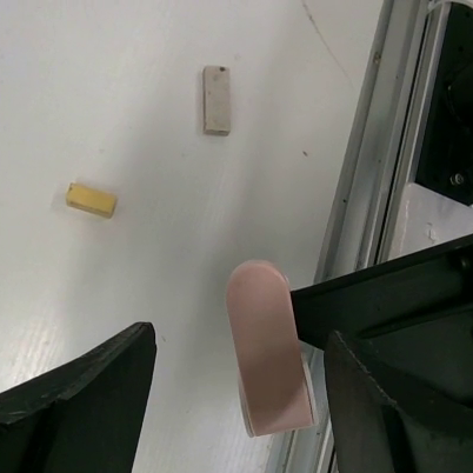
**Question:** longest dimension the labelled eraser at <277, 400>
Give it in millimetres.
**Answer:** Somewhere around 61 mm.

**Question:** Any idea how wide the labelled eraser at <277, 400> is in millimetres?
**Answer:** Best guess: 22 mm.

